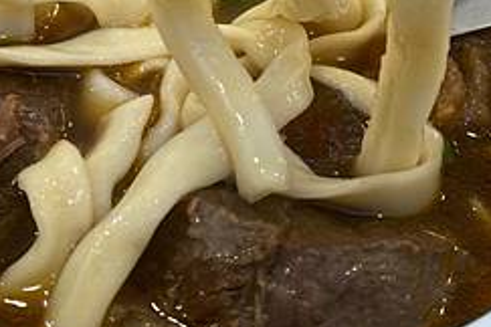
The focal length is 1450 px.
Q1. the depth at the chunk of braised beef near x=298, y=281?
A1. 303 mm.

